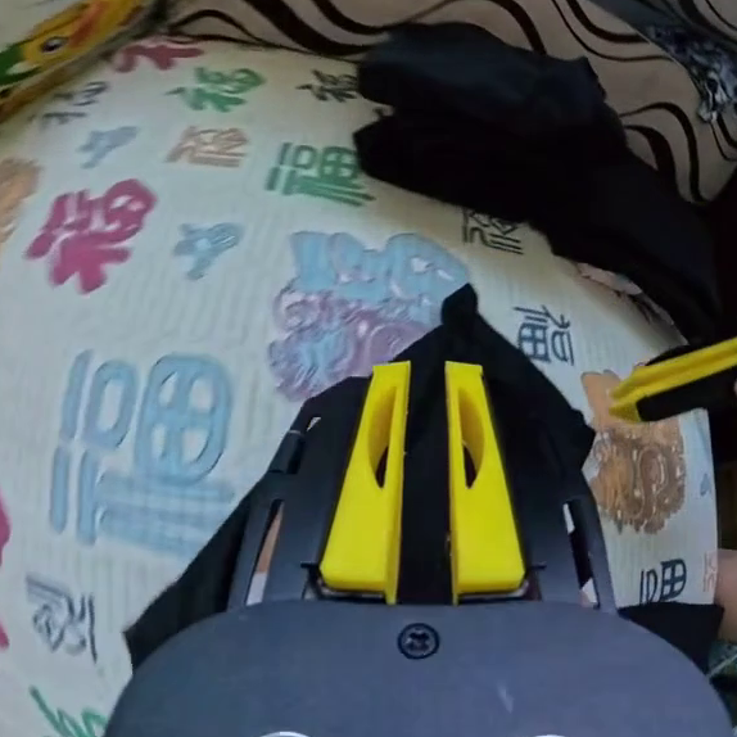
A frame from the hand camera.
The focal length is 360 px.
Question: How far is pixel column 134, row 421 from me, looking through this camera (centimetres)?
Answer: The depth of pixel column 134, row 421 is 24.8cm.

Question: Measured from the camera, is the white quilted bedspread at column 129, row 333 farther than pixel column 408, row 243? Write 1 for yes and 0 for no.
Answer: 0

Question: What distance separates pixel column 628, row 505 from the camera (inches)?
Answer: Pixel column 628, row 505 is at a depth of 11.7in.

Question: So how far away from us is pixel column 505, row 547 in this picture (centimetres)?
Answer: Pixel column 505, row 547 is at a depth of 6.4cm.

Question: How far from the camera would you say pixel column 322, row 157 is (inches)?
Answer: Pixel column 322, row 157 lies at roughly 14.6in from the camera.

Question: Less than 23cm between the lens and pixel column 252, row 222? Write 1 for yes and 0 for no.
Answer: 0

